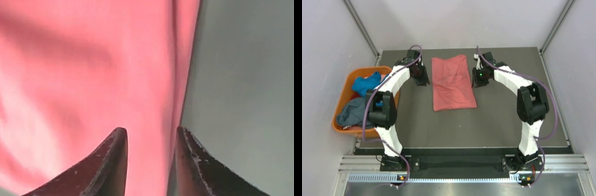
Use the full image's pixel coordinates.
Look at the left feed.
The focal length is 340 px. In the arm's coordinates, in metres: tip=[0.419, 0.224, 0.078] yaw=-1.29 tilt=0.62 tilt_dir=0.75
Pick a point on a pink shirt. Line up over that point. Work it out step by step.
Pink shirt: pixel (37, 22)
Spot straight below the gripper: (182, 90)
Offset right in the image ≈ -0.094 m
Offset up in the image ≈ 0.035 m
Image right, in the arm's axes = (cos(yaw), sin(yaw)) = (cos(-1.29), sin(-1.29)) = (0.277, -0.961)
Image up, in the arm's axes = (-sin(yaw), cos(yaw)) = (0.961, 0.277)
Move = offset right · image right + offset up · image up = -0.094 · (0.277, -0.961) + 0.035 · (0.961, 0.277) = (0.008, 0.100) m
Goal = tip + move = (0.419, 0.224) + (0.008, 0.100) = (0.427, 0.324) m
Distance to move = √(0.008² + 0.100²) = 0.100 m
Lined up already (within 0.02 m)? 0.100 ≥ 0.02, so no
